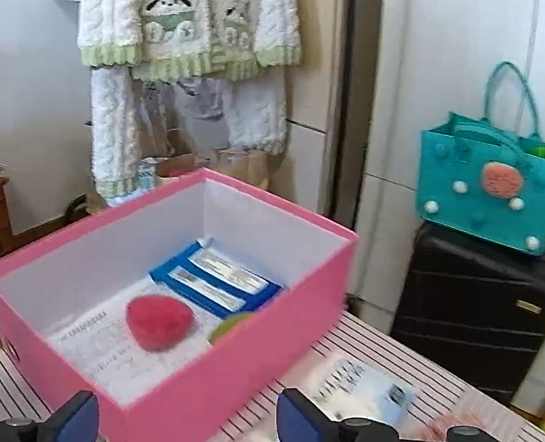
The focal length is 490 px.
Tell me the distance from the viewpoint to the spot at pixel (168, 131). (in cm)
175.5cm

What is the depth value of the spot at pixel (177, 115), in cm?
169.8cm

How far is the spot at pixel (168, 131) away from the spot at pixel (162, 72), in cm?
70.1cm

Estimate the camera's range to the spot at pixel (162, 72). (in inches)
42.0in

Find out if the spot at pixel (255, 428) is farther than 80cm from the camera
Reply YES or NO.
NO

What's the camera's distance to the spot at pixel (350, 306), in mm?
1437mm

